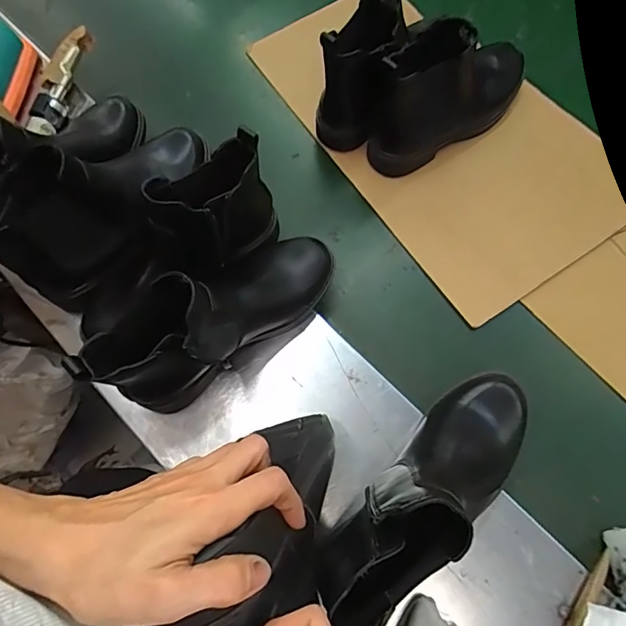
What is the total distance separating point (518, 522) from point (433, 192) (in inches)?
15.95

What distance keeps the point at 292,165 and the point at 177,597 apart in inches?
21.85

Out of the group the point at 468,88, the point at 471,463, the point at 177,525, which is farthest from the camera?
the point at 468,88

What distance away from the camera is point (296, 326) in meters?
0.541

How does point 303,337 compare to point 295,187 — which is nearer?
point 303,337

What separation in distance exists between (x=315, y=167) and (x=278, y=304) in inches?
9.97

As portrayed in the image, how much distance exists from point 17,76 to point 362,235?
0.519 m

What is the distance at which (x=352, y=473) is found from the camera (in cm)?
49.1

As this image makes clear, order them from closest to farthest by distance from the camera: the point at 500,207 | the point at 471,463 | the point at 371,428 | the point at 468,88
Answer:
the point at 471,463 → the point at 371,428 → the point at 468,88 → the point at 500,207

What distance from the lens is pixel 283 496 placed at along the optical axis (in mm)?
279

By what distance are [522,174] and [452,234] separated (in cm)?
13.2

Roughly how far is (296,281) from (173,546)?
317 mm

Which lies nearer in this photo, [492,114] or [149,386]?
[149,386]

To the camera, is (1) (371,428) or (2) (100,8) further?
(2) (100,8)

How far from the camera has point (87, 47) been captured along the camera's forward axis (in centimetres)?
69.1

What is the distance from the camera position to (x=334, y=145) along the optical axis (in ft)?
2.145

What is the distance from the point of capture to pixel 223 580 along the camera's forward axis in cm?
22.6

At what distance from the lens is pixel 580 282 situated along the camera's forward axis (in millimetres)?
583

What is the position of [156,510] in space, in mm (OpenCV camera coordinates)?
(-81, 101, 251)

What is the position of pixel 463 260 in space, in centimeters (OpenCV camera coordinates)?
(18.7, -6.5, 61.0)

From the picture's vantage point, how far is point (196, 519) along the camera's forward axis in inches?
9.67

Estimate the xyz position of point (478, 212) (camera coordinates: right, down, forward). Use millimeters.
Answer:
(214, -131, 634)

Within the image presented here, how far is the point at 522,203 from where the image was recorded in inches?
24.91
